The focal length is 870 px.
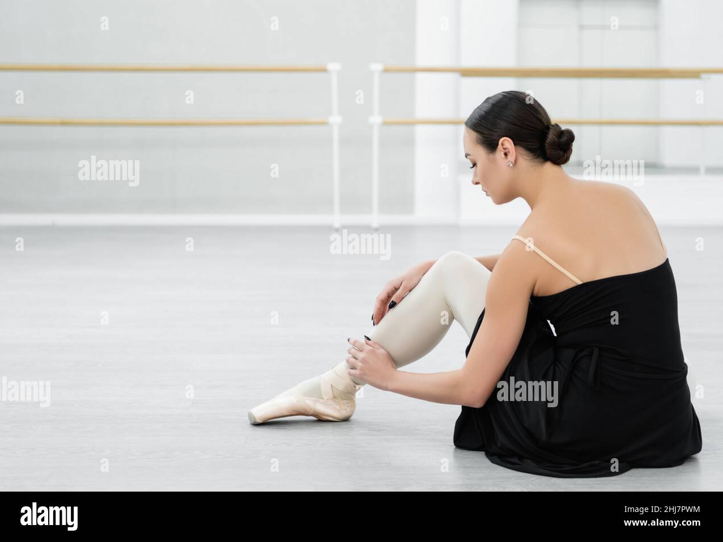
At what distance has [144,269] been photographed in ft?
11.1

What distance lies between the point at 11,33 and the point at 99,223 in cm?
121

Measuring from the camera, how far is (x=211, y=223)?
5069 millimetres

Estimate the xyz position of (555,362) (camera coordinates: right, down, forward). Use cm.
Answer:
(28, 13, 125)

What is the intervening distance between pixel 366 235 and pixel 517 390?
3.29 m

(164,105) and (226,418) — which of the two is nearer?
(226,418)

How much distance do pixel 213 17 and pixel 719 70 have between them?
285 centimetres

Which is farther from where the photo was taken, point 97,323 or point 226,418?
point 97,323

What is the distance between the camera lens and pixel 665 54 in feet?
20.6

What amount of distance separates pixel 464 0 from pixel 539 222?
4.34 m

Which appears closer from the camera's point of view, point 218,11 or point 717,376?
point 717,376

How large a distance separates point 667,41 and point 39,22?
4.28 metres

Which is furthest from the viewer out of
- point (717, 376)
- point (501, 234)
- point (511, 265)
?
point (501, 234)

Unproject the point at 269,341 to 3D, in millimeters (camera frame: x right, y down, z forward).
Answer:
(-236, 180, 2218)

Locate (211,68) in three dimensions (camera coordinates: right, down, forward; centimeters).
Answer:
(-78, -106, 451)

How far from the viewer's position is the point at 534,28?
19.5 ft

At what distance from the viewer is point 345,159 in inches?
201

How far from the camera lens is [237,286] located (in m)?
3.02

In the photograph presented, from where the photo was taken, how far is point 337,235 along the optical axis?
4.51m

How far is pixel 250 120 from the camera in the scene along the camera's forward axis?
495 cm

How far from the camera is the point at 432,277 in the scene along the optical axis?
1405 millimetres

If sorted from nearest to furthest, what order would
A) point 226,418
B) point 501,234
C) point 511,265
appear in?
point 511,265
point 226,418
point 501,234

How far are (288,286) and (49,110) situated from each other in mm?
2740
